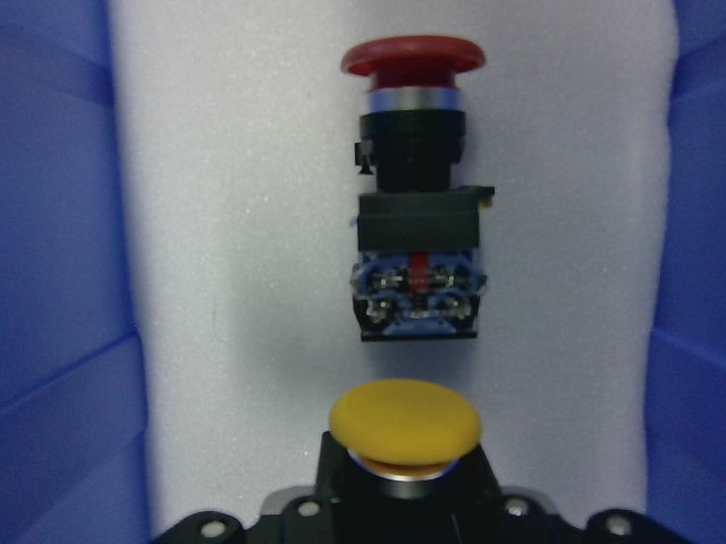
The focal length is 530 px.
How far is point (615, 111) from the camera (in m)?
0.161
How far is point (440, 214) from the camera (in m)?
0.138
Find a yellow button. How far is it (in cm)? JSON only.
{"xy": [397, 422], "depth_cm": 13.1}
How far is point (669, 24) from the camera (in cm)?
15.6
